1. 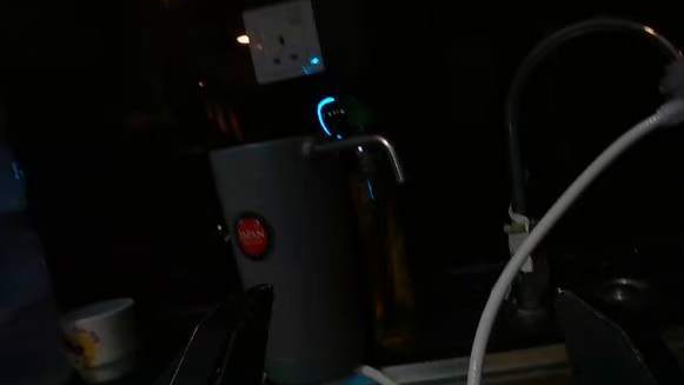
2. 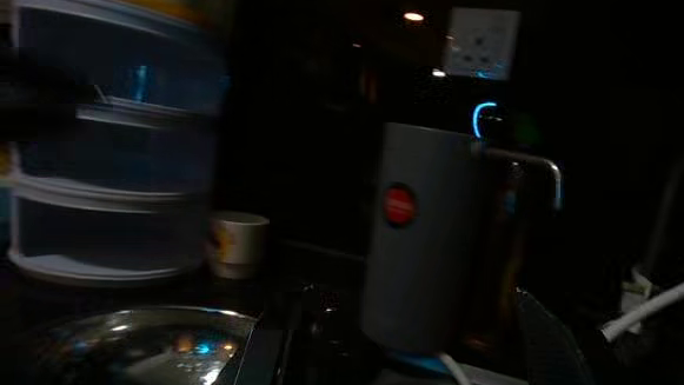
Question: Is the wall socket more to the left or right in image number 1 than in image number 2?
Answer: Left.

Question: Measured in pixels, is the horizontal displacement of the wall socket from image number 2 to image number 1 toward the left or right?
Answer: Left.

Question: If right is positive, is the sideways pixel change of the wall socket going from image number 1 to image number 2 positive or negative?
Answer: Positive.

